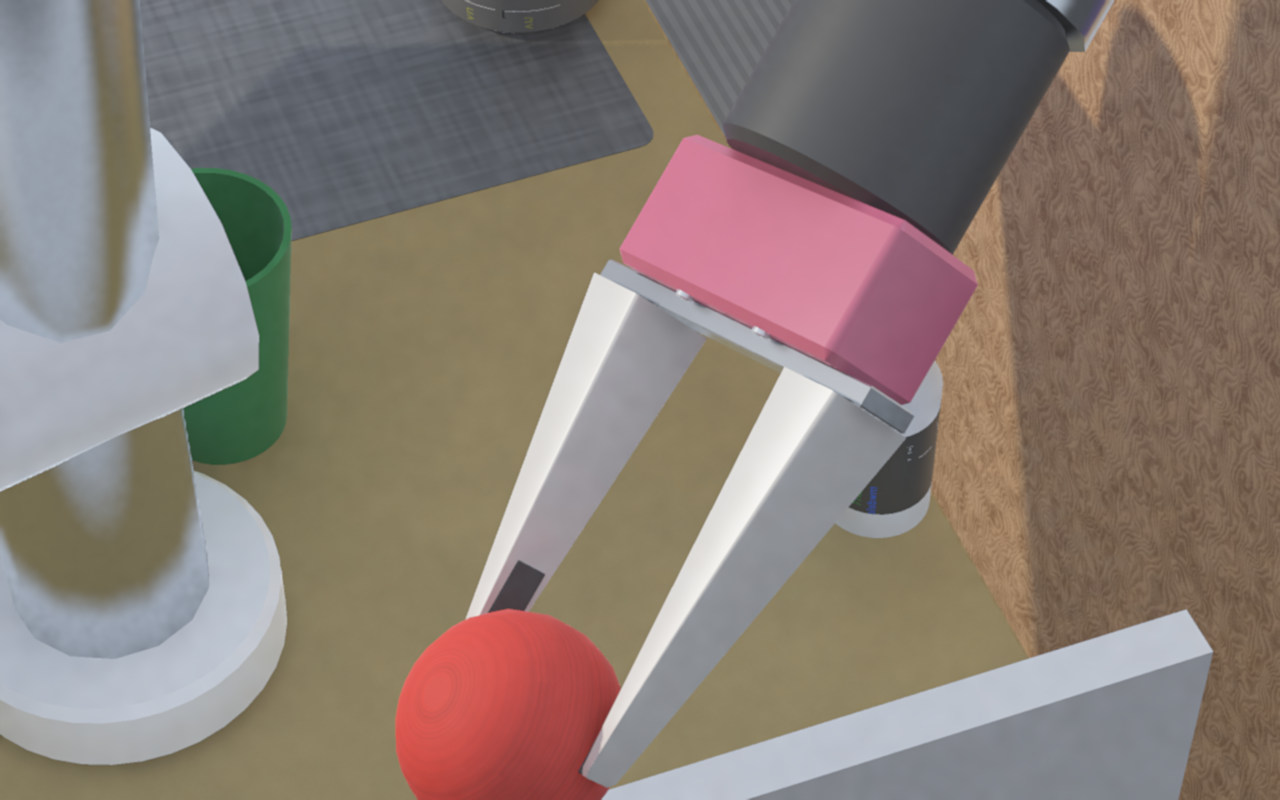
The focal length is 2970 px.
Of pixel column 215, row 355 and pixel column 463, row 589, the camera is farther from pixel column 463, row 589.
The range from the camera to pixel column 1092, row 405 is 174.0 centimetres.
Looking at pixel column 28, row 530 and pixel column 823, row 127, the one further back is pixel column 28, row 530.
The distance between the lens and pixel column 162, row 573 is 112.4 centimetres.
Going straight from pixel column 227, row 630 to pixel column 823, row 127 covers 47.3 centimetres.
The estimated depth of pixel column 227, row 630 from the camera is 115.3 centimetres.
